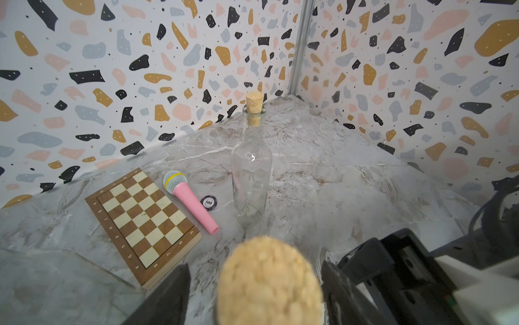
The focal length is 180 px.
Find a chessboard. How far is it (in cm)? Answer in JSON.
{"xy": [152, 234], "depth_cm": 35.0}
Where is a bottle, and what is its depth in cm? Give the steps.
Location: (251, 156)
Edges: (231, 159), (272, 159)
Size in pixels = 272 − 231 = 41 px
True size ≈ 6.3 cm
Distance from the camera = focal length × true size / size in pixels = 180 × 6.3 / 41 = 27.7 cm
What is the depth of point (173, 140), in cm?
58.0
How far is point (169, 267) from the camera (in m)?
0.334
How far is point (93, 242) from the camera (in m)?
0.363
